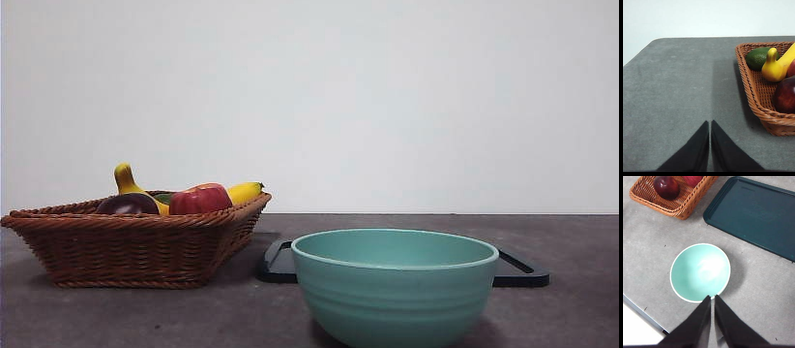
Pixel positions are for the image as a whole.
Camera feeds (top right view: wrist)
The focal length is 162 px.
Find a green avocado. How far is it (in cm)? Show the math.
Pixel: (758, 58)
Endpoints: (751, 68), (760, 47)
Apparent size = √((760 - 751)² + (68 - 47)²) = 23 px
Actual size ≈ 5.6 cm
Distance from the camera = focal length · actual size / apparent size = 162 · 5.6 / 23 = 39.4 cm
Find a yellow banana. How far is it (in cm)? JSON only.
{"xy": [782, 62], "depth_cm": 34.2}
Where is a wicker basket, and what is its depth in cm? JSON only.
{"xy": [750, 90], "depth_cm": 26.2}
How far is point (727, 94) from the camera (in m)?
0.350
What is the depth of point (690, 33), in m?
0.701
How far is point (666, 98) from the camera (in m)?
0.345
